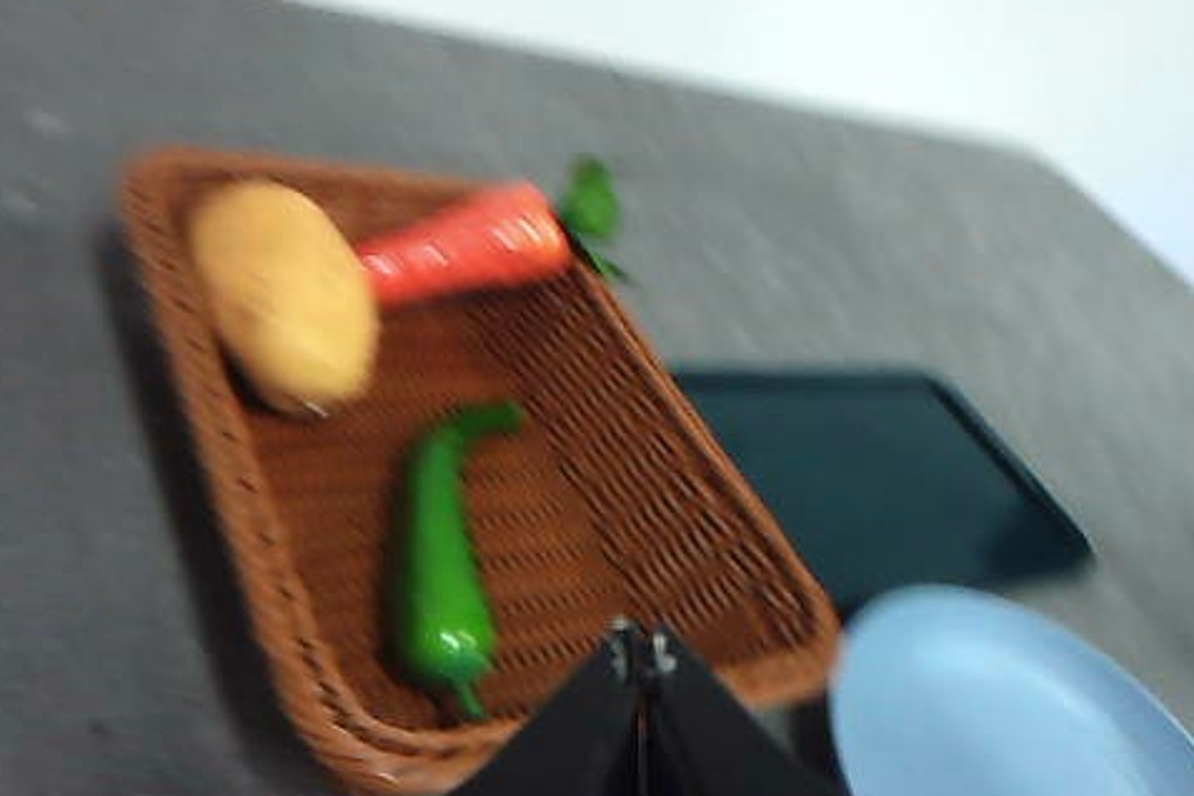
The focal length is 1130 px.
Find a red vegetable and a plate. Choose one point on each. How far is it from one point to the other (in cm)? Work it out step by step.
Red vegetable: pixel (499, 239), depth: about 48.7 cm
Plate: pixel (1015, 757), depth: about 48.1 cm
Gap across the image: about 31.0 cm
Depth gap = 48.7 - 48.1 = 0.6 cm
Distance = sqrt(gap across the image^2 + depth gap^2) = sqrt(31.0^2 + 0.6^2) = 31.0 cm
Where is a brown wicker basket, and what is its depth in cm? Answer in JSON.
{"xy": [609, 509], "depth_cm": 46.2}
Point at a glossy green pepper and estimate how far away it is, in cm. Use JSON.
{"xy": [441, 627], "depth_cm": 35.5}
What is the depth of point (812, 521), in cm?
54.4
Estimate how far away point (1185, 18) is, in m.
1.11
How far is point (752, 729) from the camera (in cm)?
10.3
